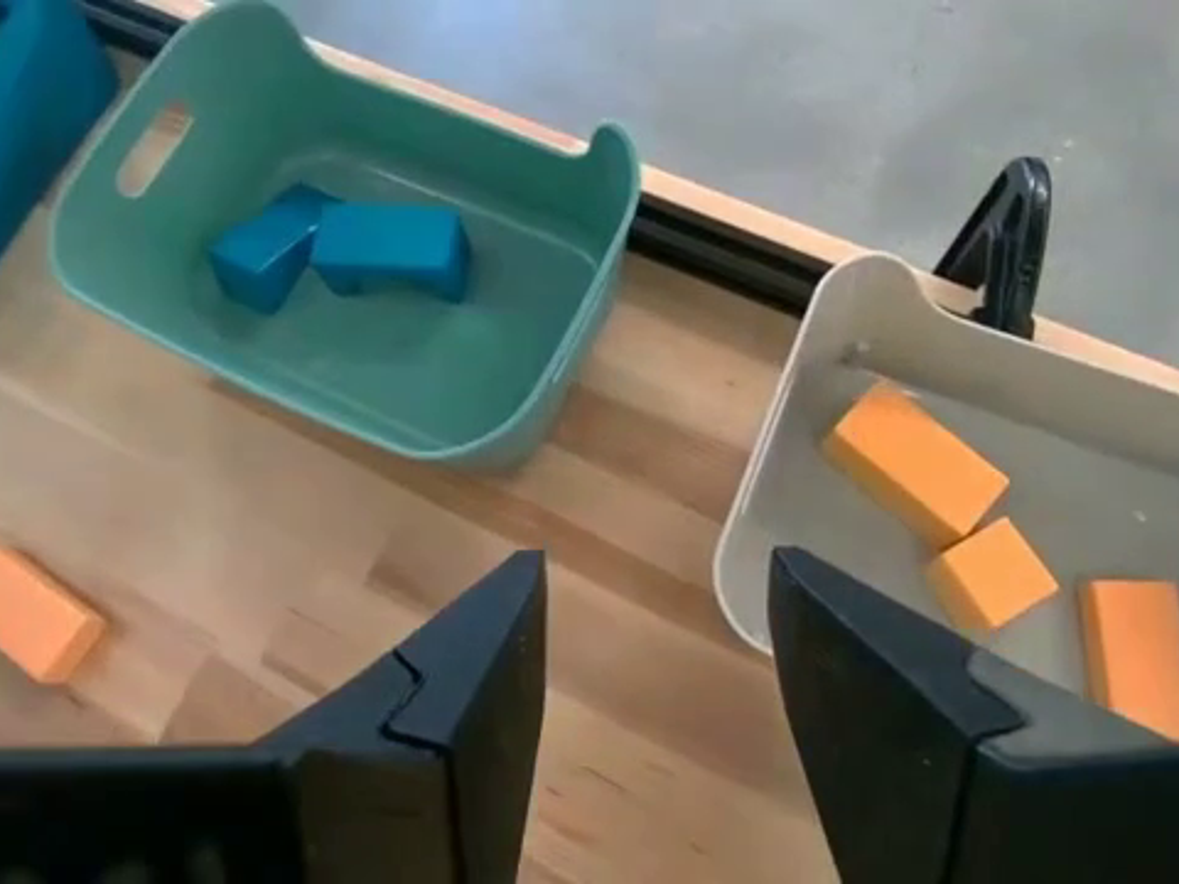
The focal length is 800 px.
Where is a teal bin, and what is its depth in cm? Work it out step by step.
Pixel: (433, 376)
Edge pixels: (281, 405), (392, 89)
Span in the image = √((392 − 281)² + (405 − 89)²) = 335 px
Physical span ≈ 14.6 cm
Depth = focal length × physical span / span in the image = 800 × 14.6 / 335 = 34.9 cm
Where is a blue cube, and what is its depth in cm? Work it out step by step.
Pixel: (384, 244)
Edge pixels: (388, 284), (393, 206)
Span in the image = √((393 − 388)² + (284 − 206)²) = 78 px
Physical span ≈ 3.5 cm
Depth = focal length × physical span / span in the image = 800 × 3.5 / 78 = 35.9 cm
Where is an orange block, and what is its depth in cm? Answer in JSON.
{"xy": [13, 602], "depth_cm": 32.3}
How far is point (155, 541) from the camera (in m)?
0.346
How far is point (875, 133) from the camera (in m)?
1.356
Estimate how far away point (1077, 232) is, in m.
1.283
